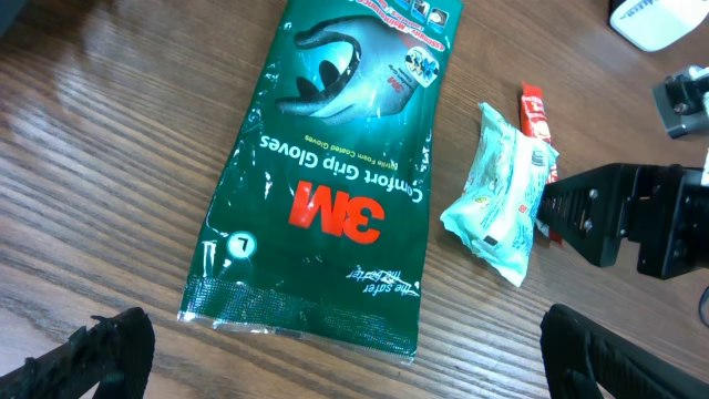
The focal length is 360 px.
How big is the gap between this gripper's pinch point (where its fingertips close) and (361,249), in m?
0.13

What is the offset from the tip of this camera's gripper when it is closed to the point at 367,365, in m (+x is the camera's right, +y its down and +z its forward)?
(0.009, 0.070, 0.130)

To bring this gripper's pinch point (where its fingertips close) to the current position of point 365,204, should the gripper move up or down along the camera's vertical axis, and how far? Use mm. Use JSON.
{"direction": "up", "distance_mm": 31}

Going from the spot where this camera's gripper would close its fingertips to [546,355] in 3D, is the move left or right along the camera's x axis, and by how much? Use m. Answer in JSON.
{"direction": "right", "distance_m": 0.049}

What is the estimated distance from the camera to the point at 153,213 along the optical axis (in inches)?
7.84

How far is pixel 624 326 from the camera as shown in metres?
0.32

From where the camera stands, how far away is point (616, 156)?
1.234ft

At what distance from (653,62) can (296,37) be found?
1.554 ft

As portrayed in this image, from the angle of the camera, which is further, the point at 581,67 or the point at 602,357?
the point at 581,67

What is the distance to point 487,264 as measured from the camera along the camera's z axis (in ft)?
0.92

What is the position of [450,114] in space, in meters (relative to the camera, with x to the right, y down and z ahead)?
(0.080, -0.071, 0.300)

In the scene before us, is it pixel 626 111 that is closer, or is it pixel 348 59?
pixel 348 59

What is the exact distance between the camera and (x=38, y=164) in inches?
7.26

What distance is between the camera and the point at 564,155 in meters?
0.34

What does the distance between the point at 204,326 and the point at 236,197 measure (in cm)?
7.3

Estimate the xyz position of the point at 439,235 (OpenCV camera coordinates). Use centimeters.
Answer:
(6.3, 2.6, 26.8)

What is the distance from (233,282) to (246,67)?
0.14m

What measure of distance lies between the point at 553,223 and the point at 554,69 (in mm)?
194

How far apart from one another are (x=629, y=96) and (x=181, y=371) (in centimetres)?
51.4

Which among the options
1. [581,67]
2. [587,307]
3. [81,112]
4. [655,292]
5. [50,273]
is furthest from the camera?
[581,67]

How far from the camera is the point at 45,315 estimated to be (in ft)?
0.56

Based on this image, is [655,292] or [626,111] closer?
[655,292]

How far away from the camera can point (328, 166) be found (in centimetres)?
22.5

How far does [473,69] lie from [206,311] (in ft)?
0.95

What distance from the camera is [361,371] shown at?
0.22 m

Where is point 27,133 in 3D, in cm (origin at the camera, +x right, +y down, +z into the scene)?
(-17.1, -3.5, 18.5)

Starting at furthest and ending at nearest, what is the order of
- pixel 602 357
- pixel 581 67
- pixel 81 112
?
pixel 581 67 → pixel 81 112 → pixel 602 357
